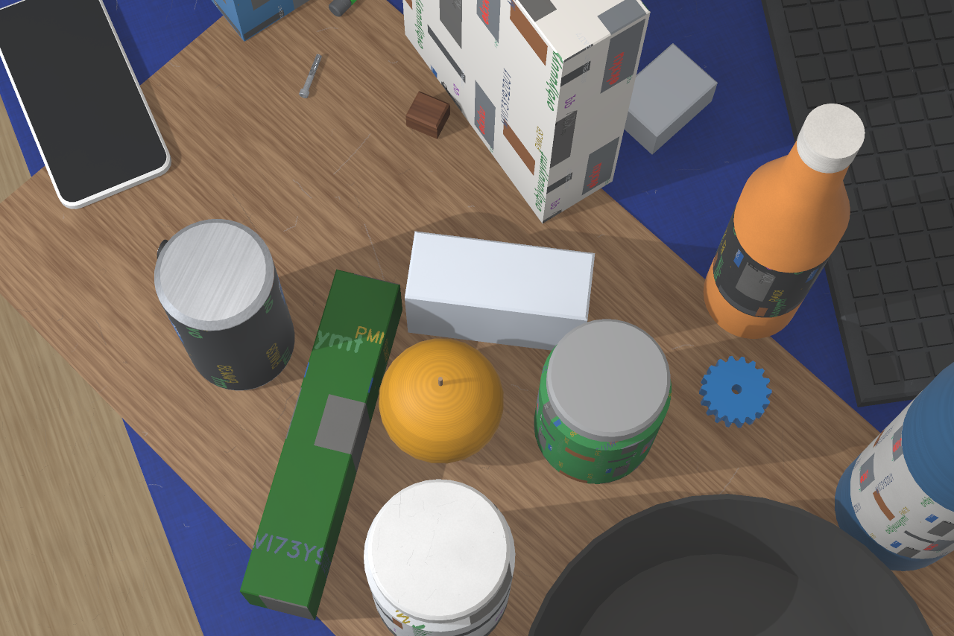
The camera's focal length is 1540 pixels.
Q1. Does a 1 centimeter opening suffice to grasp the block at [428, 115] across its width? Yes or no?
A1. no

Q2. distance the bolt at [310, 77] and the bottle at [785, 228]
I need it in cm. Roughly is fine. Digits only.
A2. 36

